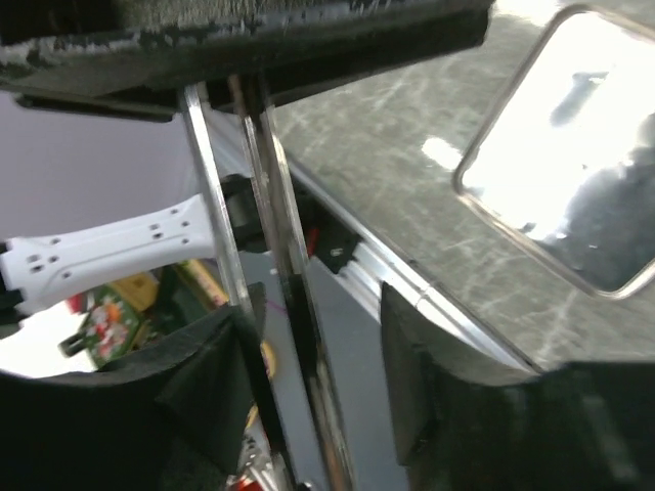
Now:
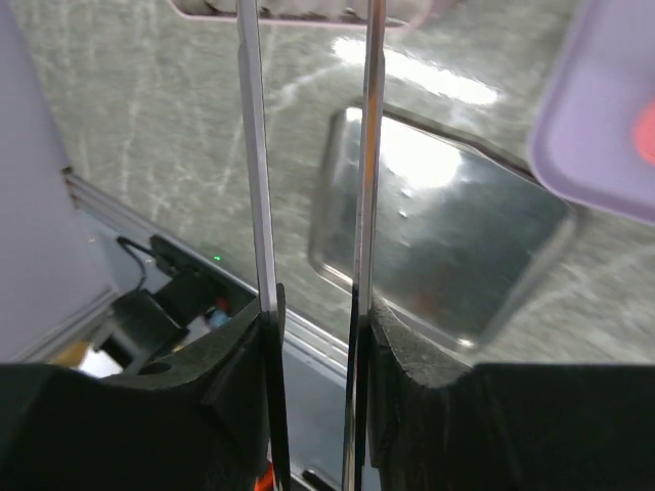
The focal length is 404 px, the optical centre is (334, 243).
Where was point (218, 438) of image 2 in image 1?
on the gripper
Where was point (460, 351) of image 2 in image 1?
[592, 305]
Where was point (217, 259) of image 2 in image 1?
[331, 185]
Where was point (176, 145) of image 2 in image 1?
hidden
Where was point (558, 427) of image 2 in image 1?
on the gripper
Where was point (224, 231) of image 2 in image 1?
[358, 152]
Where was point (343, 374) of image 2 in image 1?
hidden
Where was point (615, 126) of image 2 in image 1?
out of view
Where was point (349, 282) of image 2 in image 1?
[484, 212]
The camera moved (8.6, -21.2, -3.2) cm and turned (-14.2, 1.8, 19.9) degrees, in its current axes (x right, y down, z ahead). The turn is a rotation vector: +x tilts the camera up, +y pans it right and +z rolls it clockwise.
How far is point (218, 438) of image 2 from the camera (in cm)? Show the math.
Match in image 1: it moves with the camera, so can't triangulate
Estimated depth ≈ 7.0 cm
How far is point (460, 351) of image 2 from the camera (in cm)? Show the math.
Match in image 1: (592, 305)
Lens distortion: small
With the camera's turn undone = (592, 305) rotated by (14.2, -1.8, -19.9) degrees = (568, 117)
Parallax in y = 117 − 351 = -234 px
Pixels from centre = 117 − 243 = -126 px
Depth = (focal length × move down − pixels from centre × move ahead) / parallax = (404 × (-21.2) − (-126) × (-3.2)) / (-234) = (-8564.8 − 403.2) / (-234) = -8968 / (-234) = 38.3 cm
